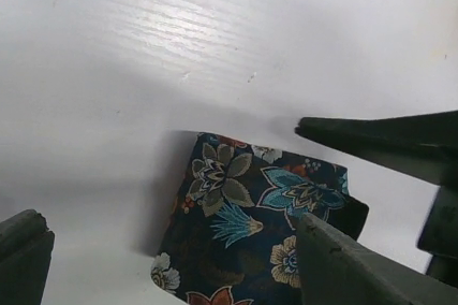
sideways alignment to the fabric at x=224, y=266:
2.1 cm to the right
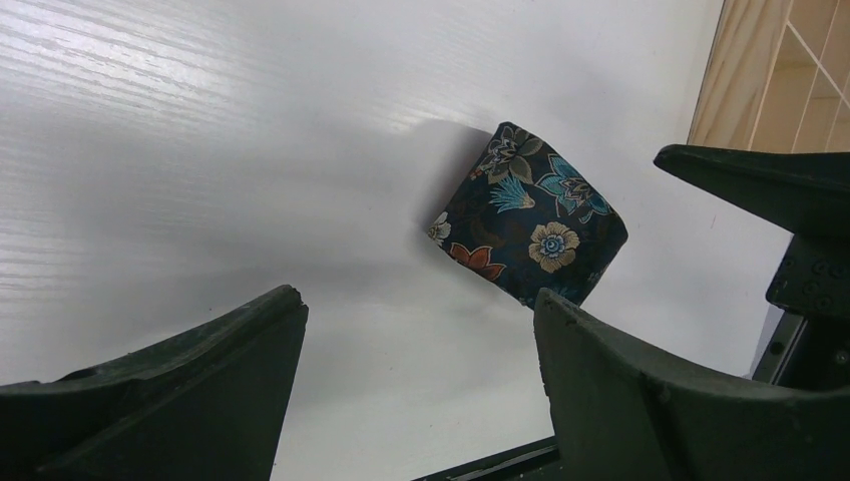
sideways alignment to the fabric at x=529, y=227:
5.0 cm to the right
